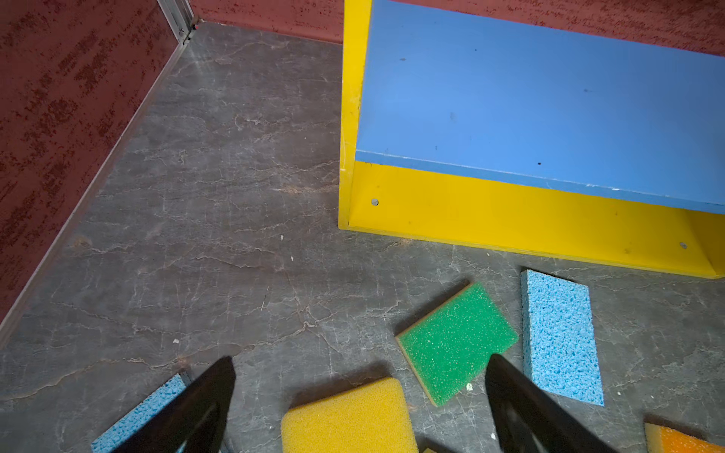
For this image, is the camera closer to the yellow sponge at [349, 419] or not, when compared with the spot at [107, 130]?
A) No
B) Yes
B)
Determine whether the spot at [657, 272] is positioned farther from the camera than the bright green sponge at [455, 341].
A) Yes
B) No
A)
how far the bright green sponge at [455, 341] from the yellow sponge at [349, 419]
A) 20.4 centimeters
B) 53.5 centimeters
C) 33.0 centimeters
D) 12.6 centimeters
D)
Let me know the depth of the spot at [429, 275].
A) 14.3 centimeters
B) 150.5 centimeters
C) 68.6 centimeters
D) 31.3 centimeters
D)
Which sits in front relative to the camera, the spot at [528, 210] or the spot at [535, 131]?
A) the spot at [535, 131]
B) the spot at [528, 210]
A)
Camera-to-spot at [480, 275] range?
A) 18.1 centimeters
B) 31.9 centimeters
B)
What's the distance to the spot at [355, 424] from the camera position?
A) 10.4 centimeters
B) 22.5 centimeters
B)
